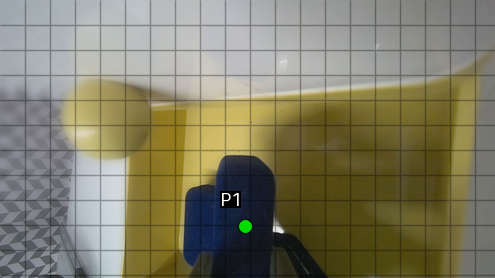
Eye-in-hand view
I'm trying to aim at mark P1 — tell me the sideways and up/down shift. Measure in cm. right 0.6, up 2.5
